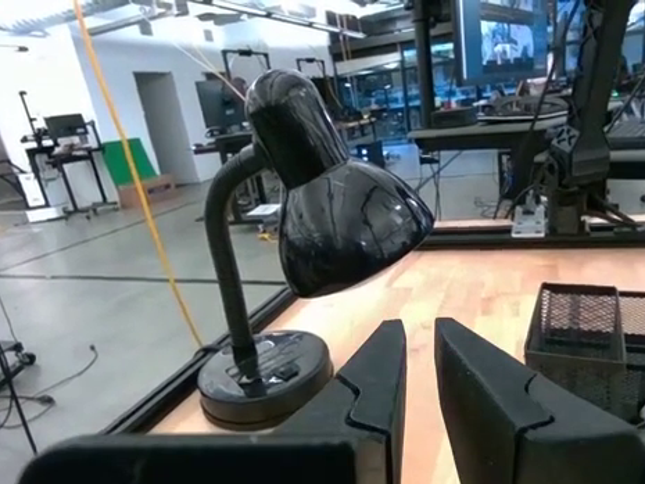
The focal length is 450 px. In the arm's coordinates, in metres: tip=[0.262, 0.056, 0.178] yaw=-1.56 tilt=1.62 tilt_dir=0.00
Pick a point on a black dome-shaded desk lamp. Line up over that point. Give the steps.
Black dome-shaded desk lamp: at (355, 215)
Going straight down, the gripper lands: below the picture
Offset right in the picture ~ -0.025 m
Offset up in the picture ~ 0.220 m
Picture right, in the arm's axes = (cos(yaw), sin(yaw)) = (cos(-1.56), sin(-1.56)) = (0.011, -1.000)
Picture up, in the arm's axes = (-sin(yaw), cos(yaw)) = (1.000, 0.011)
Move = offset right * picture right + offset up * picture up = -0.025 * (0.011, -1.000) + 0.220 * (1.000, 0.011) = (0.220, 0.027) m
Target = tip + move = (0.262, 0.056) + (0.220, 0.027) = (0.482, 0.083) m
Distance to move = sqrt(0.220**2 + 0.027**2) = 0.222 m
Lined up before moving (within 0.02 m)? 0.222 >= 0.02, so no
